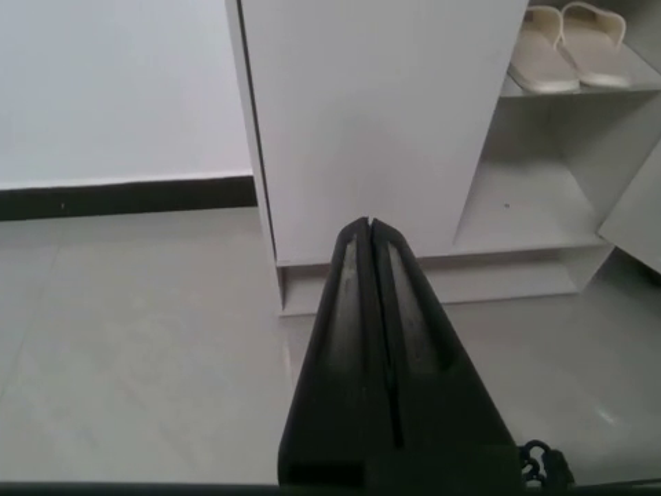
Q: Find out if the floor at (99, 358) is farther than 100 cm from the camera
A: no
Q: Would you say point (660, 185) is behind point (554, 124), depth-wise, from the camera's view?
A: no
Q: Of the two, point (467, 29) and point (656, 341), which is closest to the camera?
A: point (467, 29)
Q: What depth would a depth sensor at the camera report for point (260, 386) in centimetres?
A: 56.3 cm
Q: From this vantage point, how far off is point (59, 385) in centimetres?
A: 56.0 cm
Q: Determine whether point (525, 394) is positioned at a distance of less than 100 cm from the camera.
A: yes
Q: Straight-line distance, point (260, 386) to the floor at (99, 358) in centimetres?
A: 21.5 cm
